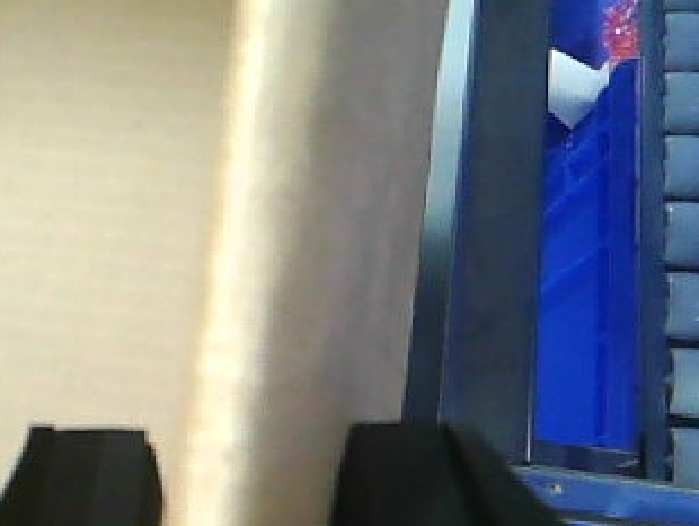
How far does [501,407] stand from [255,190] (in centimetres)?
34.1

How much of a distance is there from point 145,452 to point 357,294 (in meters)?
0.027

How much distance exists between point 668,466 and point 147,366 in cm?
23.3

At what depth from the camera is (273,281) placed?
0.295 ft

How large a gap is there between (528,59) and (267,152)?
40.8 cm

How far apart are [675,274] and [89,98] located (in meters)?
0.277

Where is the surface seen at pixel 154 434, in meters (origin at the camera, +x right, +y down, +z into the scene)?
(-0.052, 0.046, 0.299)

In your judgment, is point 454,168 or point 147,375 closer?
point 147,375

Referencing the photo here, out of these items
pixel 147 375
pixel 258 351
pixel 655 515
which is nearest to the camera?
pixel 258 351

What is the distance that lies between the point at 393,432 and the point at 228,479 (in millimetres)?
28

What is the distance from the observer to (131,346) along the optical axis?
31.0cm

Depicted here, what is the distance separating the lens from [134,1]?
1.079ft

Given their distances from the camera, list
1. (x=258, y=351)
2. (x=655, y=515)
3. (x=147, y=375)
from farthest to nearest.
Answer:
(x=655, y=515) > (x=147, y=375) > (x=258, y=351)

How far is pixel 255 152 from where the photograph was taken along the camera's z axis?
9.1 centimetres

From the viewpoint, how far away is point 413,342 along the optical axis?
1.421ft

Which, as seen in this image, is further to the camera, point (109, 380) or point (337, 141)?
point (109, 380)

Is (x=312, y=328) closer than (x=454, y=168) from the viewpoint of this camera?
Yes

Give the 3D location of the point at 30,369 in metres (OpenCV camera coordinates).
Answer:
(-0.090, 0.030, 0.313)

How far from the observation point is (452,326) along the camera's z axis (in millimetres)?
433

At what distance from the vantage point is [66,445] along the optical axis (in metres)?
0.104

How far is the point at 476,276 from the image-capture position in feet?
1.439

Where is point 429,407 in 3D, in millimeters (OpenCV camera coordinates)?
(29, 52, 421)

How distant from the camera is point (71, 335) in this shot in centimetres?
31.3
